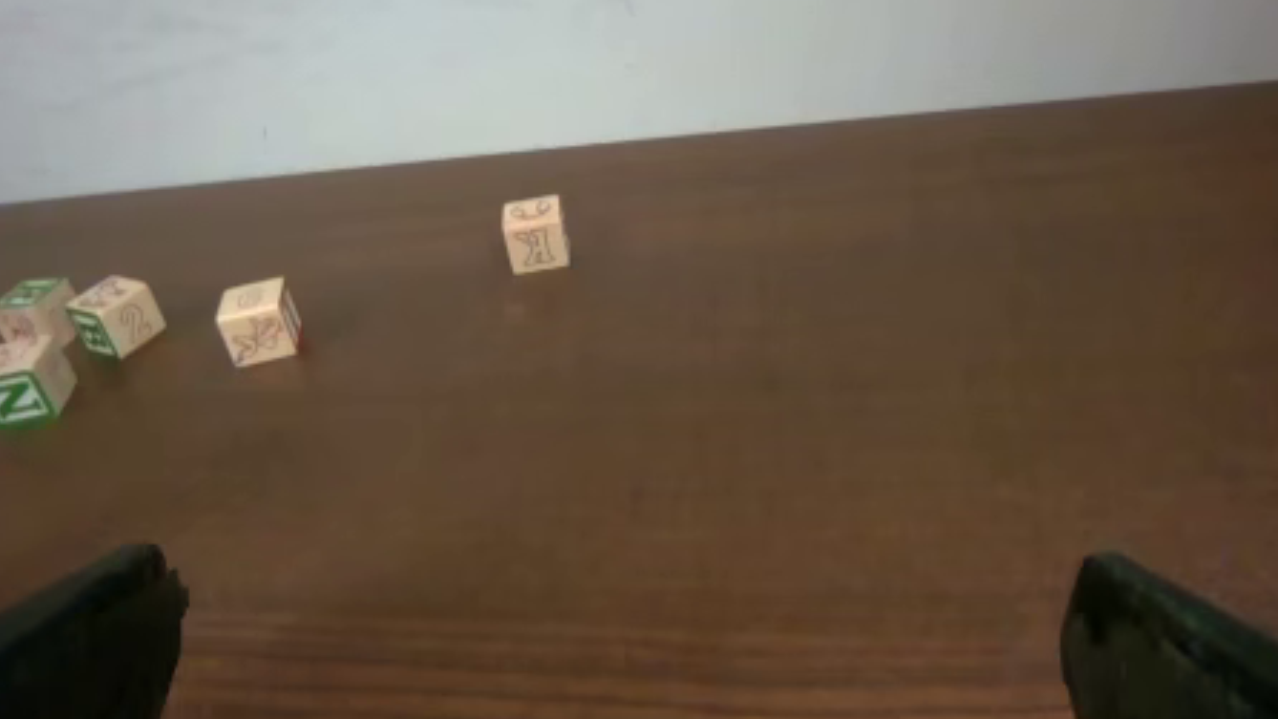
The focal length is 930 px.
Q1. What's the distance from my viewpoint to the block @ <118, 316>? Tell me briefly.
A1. The block @ <118, 316> is at a depth of 478 mm.

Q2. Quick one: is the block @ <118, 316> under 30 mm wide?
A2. nope

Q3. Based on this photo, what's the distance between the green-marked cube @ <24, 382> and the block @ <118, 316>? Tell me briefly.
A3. A string stretched from the green-marked cube @ <24, 382> to the block @ <118, 316> would measure 56 mm.

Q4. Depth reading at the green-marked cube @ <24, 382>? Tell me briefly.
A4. The green-marked cube @ <24, 382> has a depth from the camera of 434 mm.

